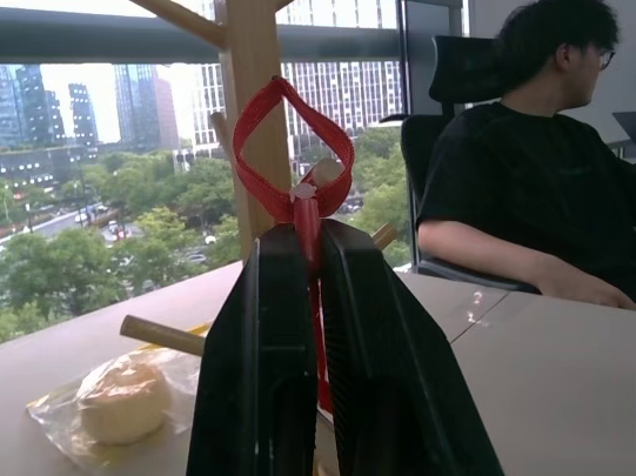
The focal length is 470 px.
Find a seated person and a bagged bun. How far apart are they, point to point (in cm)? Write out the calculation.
Seated person: pixel (542, 190), depth ≈ 87.0 cm
Bagged bun: pixel (125, 400), depth ≈ 36.7 cm
Offset in the image plane ≈ 66.6 cm
Depth offset = 87.0 - 36.7 = 50.3 cm
Distance = √(offset in the image plane² + depth offset²) = √(66.6² + 50.3²) = 83.5 cm
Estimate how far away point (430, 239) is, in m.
0.88
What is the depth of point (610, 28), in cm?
90.5
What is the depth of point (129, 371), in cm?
40.2
